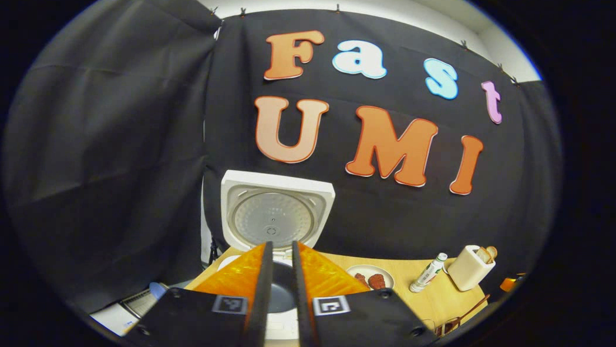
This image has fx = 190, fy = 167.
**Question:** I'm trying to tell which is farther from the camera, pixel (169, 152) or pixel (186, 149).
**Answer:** Pixel (186, 149).

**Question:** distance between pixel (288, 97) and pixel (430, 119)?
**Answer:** 617 millimetres.

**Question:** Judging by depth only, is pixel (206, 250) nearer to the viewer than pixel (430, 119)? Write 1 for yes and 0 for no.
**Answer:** 0

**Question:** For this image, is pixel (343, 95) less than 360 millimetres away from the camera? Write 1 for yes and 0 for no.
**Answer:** 0

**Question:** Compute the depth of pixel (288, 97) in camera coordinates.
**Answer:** 750 millimetres.

